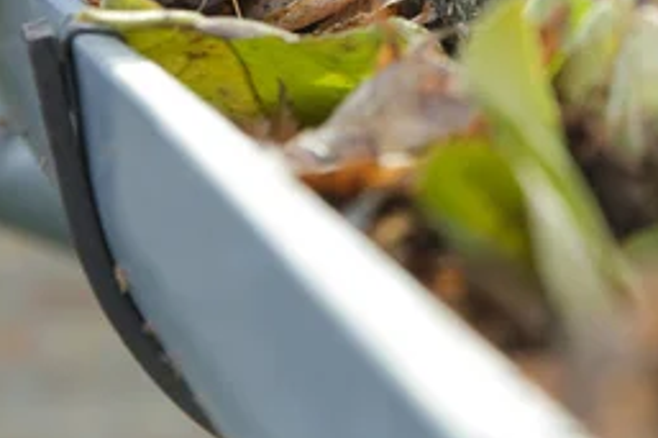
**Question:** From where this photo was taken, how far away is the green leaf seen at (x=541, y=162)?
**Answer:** Roughly 54.8 centimetres.

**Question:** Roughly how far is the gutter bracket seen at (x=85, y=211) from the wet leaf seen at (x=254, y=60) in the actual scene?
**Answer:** Roughly 5.7 centimetres.

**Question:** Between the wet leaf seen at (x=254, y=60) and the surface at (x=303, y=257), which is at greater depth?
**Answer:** The wet leaf seen at (x=254, y=60).

